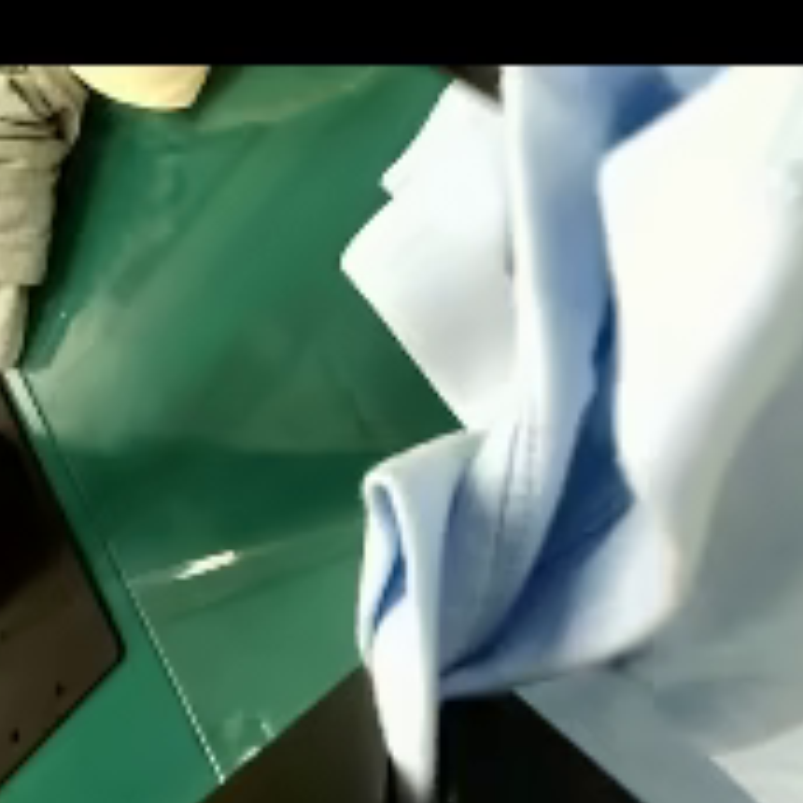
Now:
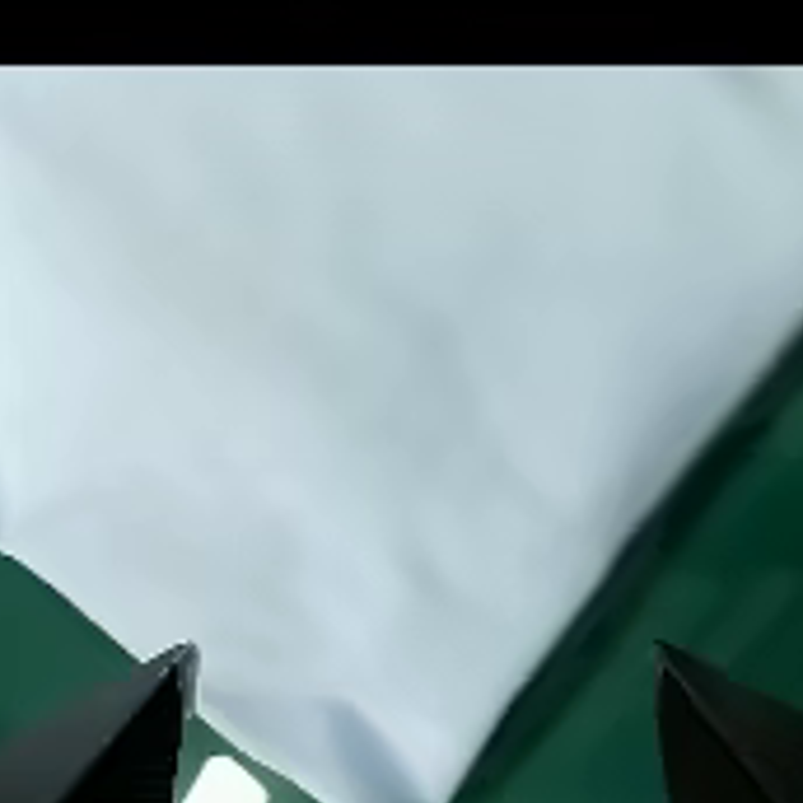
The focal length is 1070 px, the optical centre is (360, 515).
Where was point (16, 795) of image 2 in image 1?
on the gripper
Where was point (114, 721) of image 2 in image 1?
on the gripper
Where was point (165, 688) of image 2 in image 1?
on the gripper
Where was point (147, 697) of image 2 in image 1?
on the gripper
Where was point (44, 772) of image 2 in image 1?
on the gripper
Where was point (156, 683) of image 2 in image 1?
on the gripper
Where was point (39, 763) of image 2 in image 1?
on the gripper
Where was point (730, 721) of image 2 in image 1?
on the gripper
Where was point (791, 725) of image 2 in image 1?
on the gripper
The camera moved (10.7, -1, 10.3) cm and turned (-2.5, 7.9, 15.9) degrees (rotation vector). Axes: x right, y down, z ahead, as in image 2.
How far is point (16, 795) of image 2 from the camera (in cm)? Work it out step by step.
In image 1: it moves with the camera, so can't triangulate
Depth by eye ≈ 11.5 cm
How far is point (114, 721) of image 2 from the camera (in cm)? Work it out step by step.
In image 1: it moves with the camera, so can't triangulate
Depth by eye ≈ 13.6 cm
